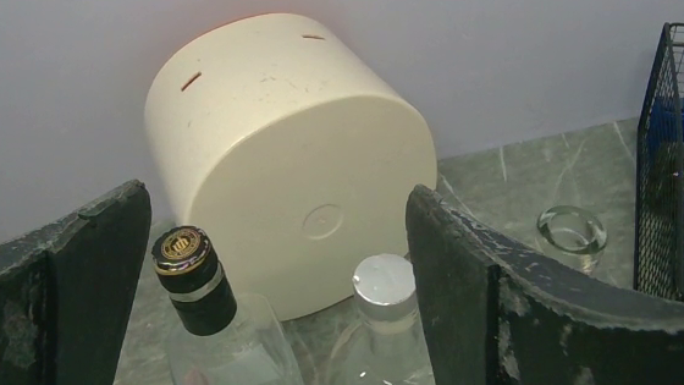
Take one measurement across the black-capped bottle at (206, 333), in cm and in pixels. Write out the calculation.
Physical span ≈ 6.1 cm
Opposite edges: (166, 343), (275, 316)
Span in pixels = √((275 - 166)² + (343 - 316)²) = 112 px
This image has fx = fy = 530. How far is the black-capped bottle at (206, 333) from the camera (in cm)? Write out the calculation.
Depth = focal length · physical span / span in pixels = 530 · 6.1 / 112 = 28.9 cm
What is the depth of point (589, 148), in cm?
63.8
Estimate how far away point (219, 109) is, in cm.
40.2
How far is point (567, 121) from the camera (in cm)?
66.5
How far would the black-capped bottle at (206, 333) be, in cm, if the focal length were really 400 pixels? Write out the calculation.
Depth = focal length · physical span / span in pixels = 400 · 6.1 / 112 = 21.8 cm
